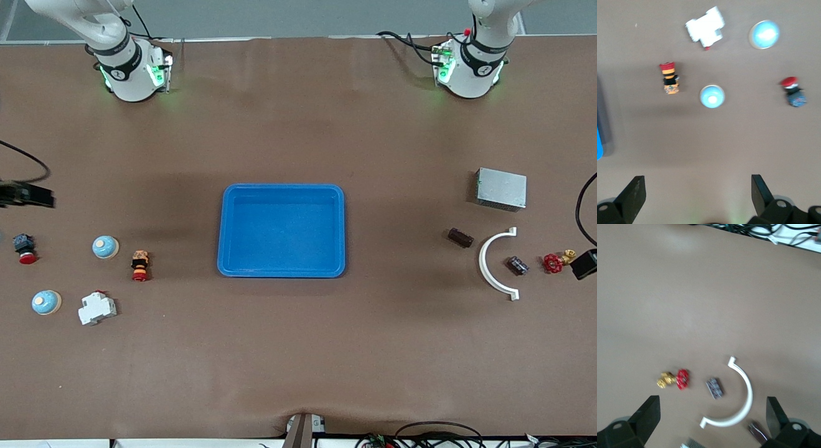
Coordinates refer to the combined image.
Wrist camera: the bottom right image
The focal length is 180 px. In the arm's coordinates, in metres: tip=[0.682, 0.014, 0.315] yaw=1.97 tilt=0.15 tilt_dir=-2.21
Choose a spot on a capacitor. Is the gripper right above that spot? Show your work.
Capacitor: pixel (757, 432)
Where the gripper would land: (730, 366)
Offset right in the picture ≈ 0.066 m
Offset up in the picture ≈ -0.165 m
Picture right, in the arm's axes = (cos(yaw), sin(yaw)) = (cos(1.97), sin(1.97)) = (-0.389, 0.921)
Picture up, in the arm's axes = (-sin(yaw), cos(yaw)) = (-0.921, -0.389)
Move = offset right · picture right + offset up · picture up = 0.066 · (-0.389, 0.921) + (-0.165) · (-0.921, -0.389) = (0.126, 0.125) m
Goal = tip + move = (0.682, 0.014) + (0.126, 0.125) = (0.808, 0.139) m
Length of the move = √(0.126² + 0.125²) = 0.177 m
Lined up (within 0.02 m)? 0.177 ≥ 0.02, so no
